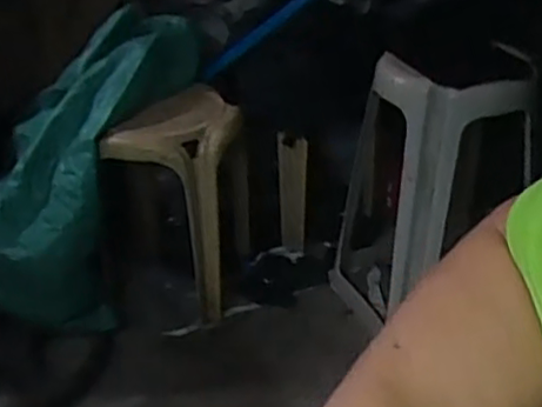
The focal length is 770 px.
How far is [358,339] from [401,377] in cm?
127.9

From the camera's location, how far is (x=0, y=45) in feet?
5.142

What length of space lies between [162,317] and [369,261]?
1.601 feet

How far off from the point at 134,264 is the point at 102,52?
0.457 m

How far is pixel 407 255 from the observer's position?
138.4cm

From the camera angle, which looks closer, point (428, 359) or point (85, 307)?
point (428, 359)

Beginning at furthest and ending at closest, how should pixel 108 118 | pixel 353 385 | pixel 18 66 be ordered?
1. pixel 18 66
2. pixel 108 118
3. pixel 353 385

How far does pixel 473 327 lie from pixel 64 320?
53.36 inches

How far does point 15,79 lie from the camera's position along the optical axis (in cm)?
166.2

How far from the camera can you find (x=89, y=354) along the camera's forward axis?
1555 millimetres

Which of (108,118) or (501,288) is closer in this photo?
(501,288)

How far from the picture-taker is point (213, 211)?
1556 mm

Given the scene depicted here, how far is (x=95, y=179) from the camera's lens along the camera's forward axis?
1.528 m

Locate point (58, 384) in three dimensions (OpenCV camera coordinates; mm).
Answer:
(-419, 354, 1479)

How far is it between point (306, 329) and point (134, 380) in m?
0.369

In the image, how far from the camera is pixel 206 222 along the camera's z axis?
60.97 inches

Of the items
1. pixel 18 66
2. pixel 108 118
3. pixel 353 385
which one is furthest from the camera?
pixel 18 66

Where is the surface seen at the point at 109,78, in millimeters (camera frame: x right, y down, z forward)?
(-325, -252, 1560)

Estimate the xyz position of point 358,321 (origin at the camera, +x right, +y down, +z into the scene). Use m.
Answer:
(0.182, 0.248, 1.593)

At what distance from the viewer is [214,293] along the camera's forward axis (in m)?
1.635

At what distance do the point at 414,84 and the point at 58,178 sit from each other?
0.682 m

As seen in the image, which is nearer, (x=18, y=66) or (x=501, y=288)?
(x=501, y=288)

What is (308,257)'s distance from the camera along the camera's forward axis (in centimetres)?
183.8
